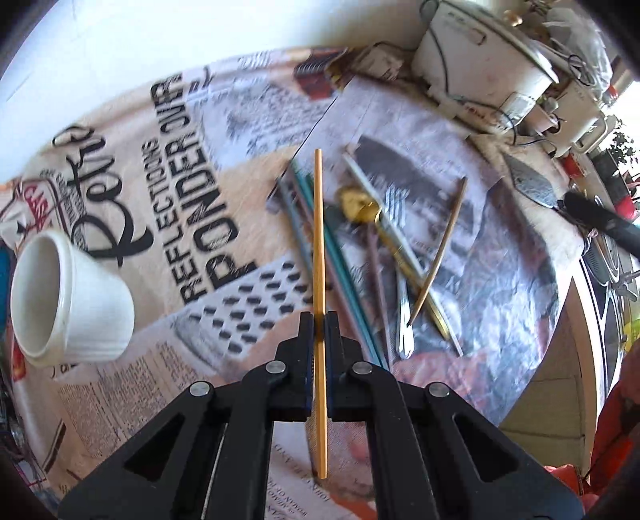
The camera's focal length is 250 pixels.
* **the newspaper @ <167, 208> z-depth:** 20.1 cm.
* **closer one (the point at <464, 188>, the yellow chopstick @ <319, 240>):** The yellow chopstick @ <319, 240>.
* **3D distance between the yellow chopstick @ <319, 240> and the newspaper @ <167, 208>:** 16.5 cm.
* **the point at <243, 191> z-depth:** 22.0 cm.
* **the point at <479, 375> depth (from camera):** 20.0 cm.
* **the point at <504, 245> depth estimate:** 26.4 cm.
* **distance from camera to the point at <450, 282>:** 22.8 cm.
* **depth to the point at <417, 207>:** 25.1 cm.
